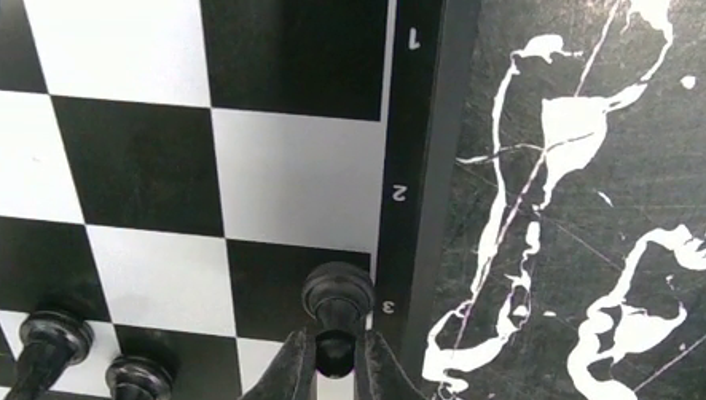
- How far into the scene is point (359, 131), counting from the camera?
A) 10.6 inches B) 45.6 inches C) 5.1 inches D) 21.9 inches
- C
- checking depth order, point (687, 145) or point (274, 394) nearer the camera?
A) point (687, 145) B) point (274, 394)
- B
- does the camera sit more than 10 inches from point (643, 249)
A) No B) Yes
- A
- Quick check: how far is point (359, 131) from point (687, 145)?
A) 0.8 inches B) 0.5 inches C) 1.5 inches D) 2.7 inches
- D
